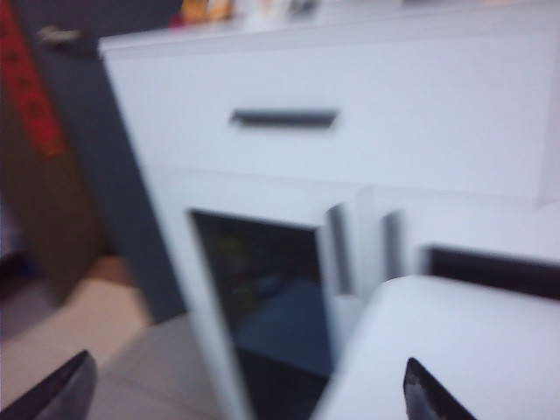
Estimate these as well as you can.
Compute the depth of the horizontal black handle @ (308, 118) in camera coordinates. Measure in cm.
Approximately 48.3 cm

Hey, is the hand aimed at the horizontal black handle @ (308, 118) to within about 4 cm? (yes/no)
No

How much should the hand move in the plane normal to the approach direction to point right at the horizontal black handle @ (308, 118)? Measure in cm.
Right by 2.9 cm / down by 7.7 cm

